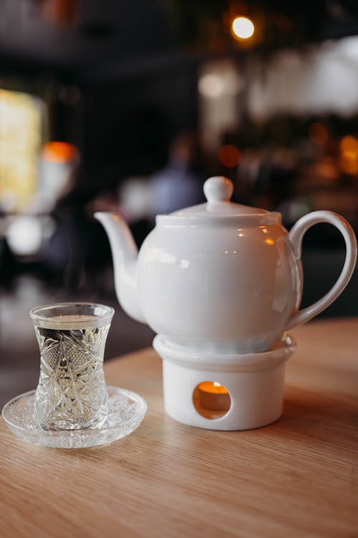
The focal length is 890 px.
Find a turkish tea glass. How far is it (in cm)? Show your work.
Pixel: (71, 364)
Opposite edges: (70, 429), (73, 303)
Apparent size = √((73 − 70)² + (429 − 303)²) = 126 px
True size ≈ 9.2 cm
Distance from the camera = focal length × true size ÷ apparent size = 890 × 9.2 ÷ 126 = 65.0 cm
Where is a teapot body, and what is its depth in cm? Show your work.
Pixel: (218, 285)
Opposite edges: (138, 280), (301, 289)
Apparent size = √((301 − 138)² + (289 − 280)²) = 163 px
True size ≈ 12.0 cm
Distance from the camera = focal length × true size ÷ apparent size = 890 × 12.0 ÷ 163 = 65.5 cm
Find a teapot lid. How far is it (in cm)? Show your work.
Pixel: (219, 209)
Opposite edges: (157, 216), (279, 213)
Apparent size = √((279 − 157)² + (216 − 213)²) = 122 px
True size ≈ 9.2 cm
Distance from the camera = focal length × true size ÷ apparent size = 890 × 9.2 ÷ 122 = 67.1 cm
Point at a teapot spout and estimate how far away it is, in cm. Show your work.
Pixel: (123, 262)
Opposite edges: (112, 213), (137, 321)
Apparent size = √((137 − 112)² + (321 − 213)²) = 111 px
True size ≈ 9.2 cm
Distance from the camera = focal length × true size ÷ apparent size = 890 × 9.2 ÷ 111 = 73.8 cm
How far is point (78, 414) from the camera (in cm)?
64.5
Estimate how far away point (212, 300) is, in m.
0.646
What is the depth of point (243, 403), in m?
0.664
